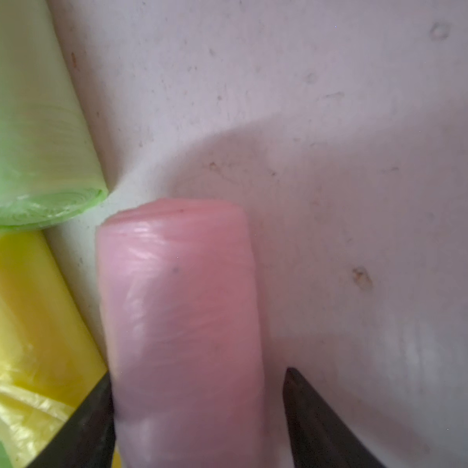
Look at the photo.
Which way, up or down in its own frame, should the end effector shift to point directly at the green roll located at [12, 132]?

up

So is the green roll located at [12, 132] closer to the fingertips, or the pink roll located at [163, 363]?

pink roll

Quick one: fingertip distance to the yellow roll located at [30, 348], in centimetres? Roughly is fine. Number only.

7

